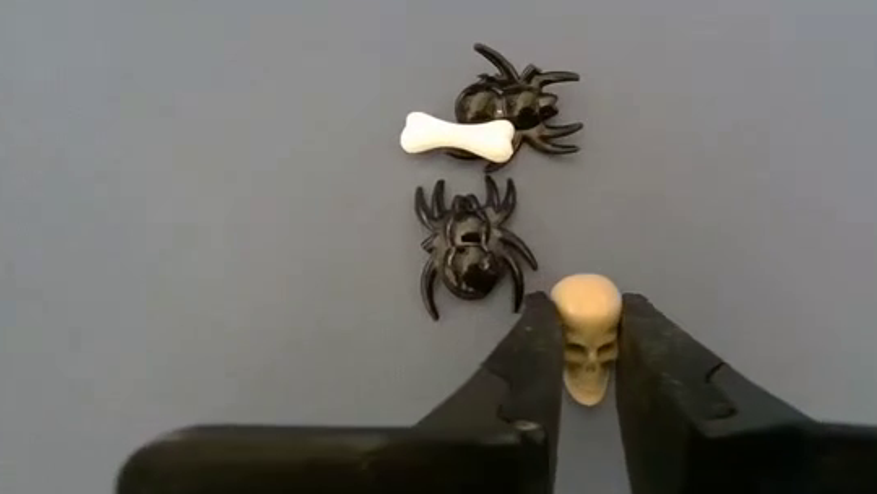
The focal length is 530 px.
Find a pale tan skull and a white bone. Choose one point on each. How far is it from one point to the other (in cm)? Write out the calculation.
Pale tan skull: pixel (587, 332), depth: about 9.6 cm
White bone: pixel (458, 135), depth: about 11.5 cm
Gap in the image plane: about 4.7 cm
Depth gap = 11.5 - 9.6 = 1.9 cm
Total distance = sqrt(gap in the image plane^2 + depth gap^2) = sqrt(4.7^2 + 1.9^2) = 5.1 cm
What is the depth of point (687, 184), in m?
0.117
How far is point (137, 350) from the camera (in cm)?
10.7
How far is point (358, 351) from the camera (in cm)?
10.8
